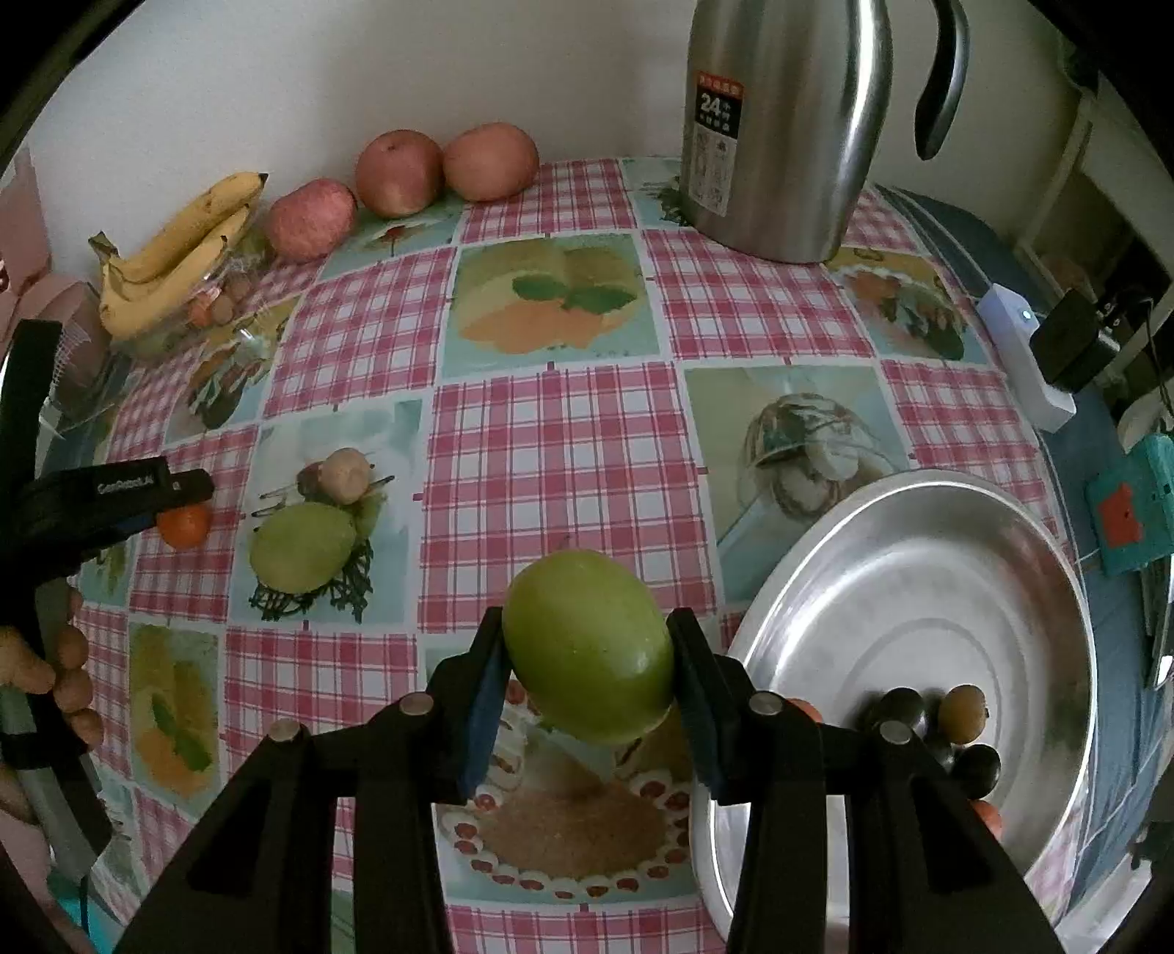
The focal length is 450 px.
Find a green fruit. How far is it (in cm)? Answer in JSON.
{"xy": [588, 647], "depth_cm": 9.0}
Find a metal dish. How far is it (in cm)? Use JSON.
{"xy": [931, 584], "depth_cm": 16.1}
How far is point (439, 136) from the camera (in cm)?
26.9
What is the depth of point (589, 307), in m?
0.229
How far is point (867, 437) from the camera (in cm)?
19.2
